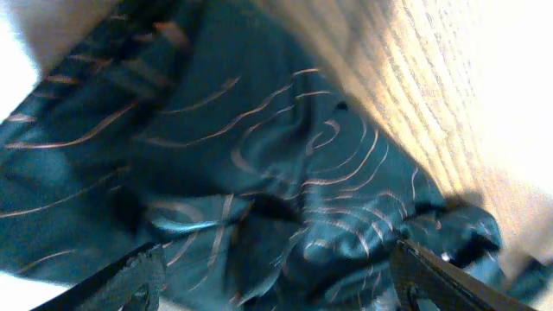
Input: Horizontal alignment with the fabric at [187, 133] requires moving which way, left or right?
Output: Left.
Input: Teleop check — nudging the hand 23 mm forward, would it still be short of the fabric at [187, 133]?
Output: Yep.
